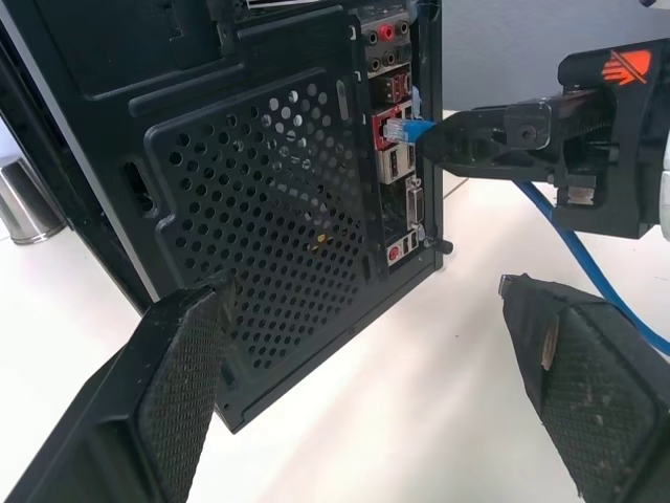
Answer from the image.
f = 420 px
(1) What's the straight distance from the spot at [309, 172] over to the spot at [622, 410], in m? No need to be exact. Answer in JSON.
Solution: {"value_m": 0.16}
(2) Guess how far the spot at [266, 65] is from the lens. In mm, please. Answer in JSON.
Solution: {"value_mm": 163}
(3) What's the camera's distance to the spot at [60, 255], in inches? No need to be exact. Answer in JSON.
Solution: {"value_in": 18}
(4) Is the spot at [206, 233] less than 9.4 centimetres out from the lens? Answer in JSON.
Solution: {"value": false}
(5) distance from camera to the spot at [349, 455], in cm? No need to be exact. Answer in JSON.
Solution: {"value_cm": 21}
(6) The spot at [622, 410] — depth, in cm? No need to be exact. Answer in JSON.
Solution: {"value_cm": 6}
